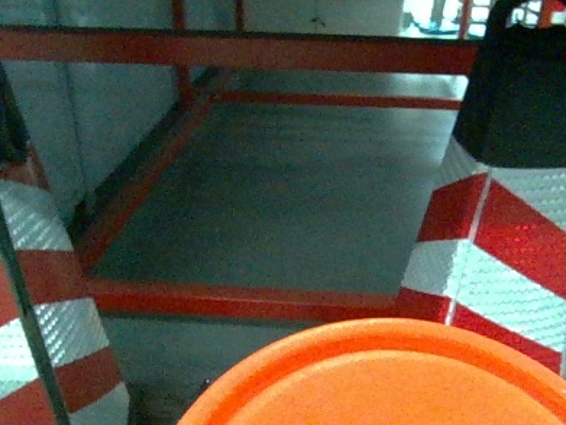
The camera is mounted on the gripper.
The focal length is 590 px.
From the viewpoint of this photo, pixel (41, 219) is 59 centimetres away.
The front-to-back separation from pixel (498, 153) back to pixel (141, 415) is 30 centimetres.
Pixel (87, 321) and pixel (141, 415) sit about 23 centimetres from each other.
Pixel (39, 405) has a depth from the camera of 58 centimetres.
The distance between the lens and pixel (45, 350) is 57 centimetres.
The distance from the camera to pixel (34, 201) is 58 centimetres.
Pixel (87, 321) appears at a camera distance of 67 centimetres.
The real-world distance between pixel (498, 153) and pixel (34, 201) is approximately 44 centimetres.
